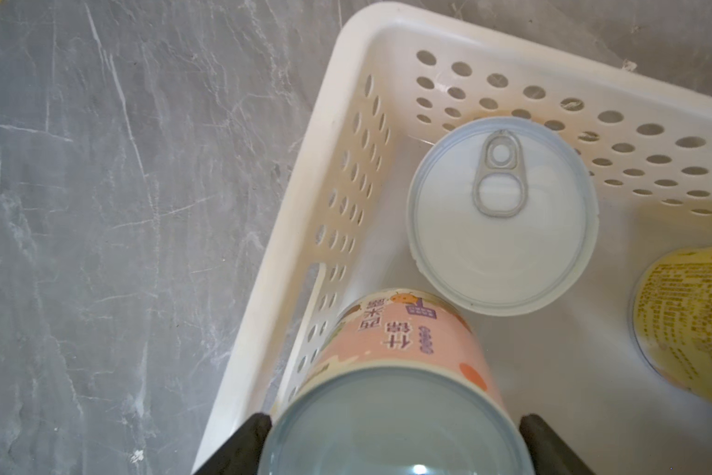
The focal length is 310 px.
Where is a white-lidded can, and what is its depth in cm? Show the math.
Pixel: (502, 197)
Endpoints: (407, 216), (597, 216)
Span in pixels = 597 - 407 = 190 px
Actual span ≈ 7.8 cm
Distance from the camera = focal length · actual span / span in pixels = 310 · 7.8 / 190 = 12.7 cm
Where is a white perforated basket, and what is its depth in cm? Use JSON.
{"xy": [706, 172], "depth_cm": 13.3}
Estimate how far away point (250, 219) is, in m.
0.202
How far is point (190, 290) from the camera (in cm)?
20.3
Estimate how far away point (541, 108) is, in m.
0.130
